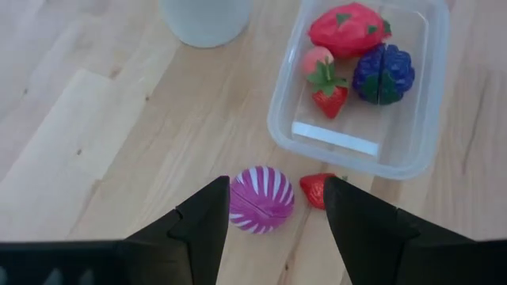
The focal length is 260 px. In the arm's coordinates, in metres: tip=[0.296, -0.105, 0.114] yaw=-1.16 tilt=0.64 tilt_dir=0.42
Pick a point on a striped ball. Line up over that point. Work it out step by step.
Striped ball: pixel (261, 208)
Spot straight below the gripper: (271, 203)
Error right in the image ≈ -0.006 m
Error up in the image ≈ -0.005 m
Image right, in the arm's axes = (cos(yaw), sin(yaw)) = (cos(-1.16), sin(-1.16)) = (0.399, -0.917)
Image up, in the arm's axes = (-sin(yaw), cos(yaw)) = (0.917, 0.399)
Move = error right × image right + error up × image up = -0.006 × (0.399, -0.917) + (-0.005) × (0.917, 0.399) = (-0.007, 0.004) m
Goal = tip + move = (0.296, -0.105) + (-0.007, 0.004) = (0.289, -0.101) m
Length of the move = √((-0.007)² + 0.004²) = 0.008 m
Lined up already (within 0.02 m)? 0.008 < 0.02, so yes
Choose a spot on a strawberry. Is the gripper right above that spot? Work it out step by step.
Strawberry: pixel (329, 94)
Spot straight below the gripper: (271, 203)
Error right in the image ≈ 0.054 m
Error up in the image ≈ 0.091 m
Image right, in the arm's axes = (cos(yaw), sin(yaw)) = (cos(-1.16), sin(-1.16)) = (0.399, -0.917)
Image up, in the arm's axes = (-sin(yaw), cos(yaw)) = (0.917, 0.399)
Move = error right × image right + error up × image up = 0.054 × (0.399, -0.917) + 0.091 × (0.917, 0.399) = (0.105, -0.013) m
Goal = tip + move = (0.296, -0.105) + (0.105, -0.013) = (0.401, -0.118) m
Length of the move = √(0.105² + (-0.013)²) = 0.106 m
Lined up (within 0.02 m)? 0.106 ≥ 0.02, so no
